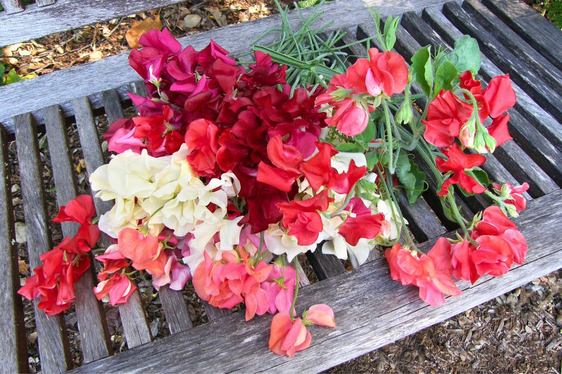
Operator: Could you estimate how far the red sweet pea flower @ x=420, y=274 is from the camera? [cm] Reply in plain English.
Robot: Approximately 45.6 centimetres.
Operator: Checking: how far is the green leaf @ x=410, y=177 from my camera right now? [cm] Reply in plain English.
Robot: It's 51.2 centimetres away.
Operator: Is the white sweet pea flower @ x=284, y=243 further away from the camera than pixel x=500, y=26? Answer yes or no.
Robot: No.
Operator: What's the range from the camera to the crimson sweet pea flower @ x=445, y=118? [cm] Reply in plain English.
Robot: It's about 42.2 centimetres away.
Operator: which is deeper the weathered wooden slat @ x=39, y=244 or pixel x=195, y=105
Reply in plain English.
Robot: The more distant is the weathered wooden slat @ x=39, y=244.
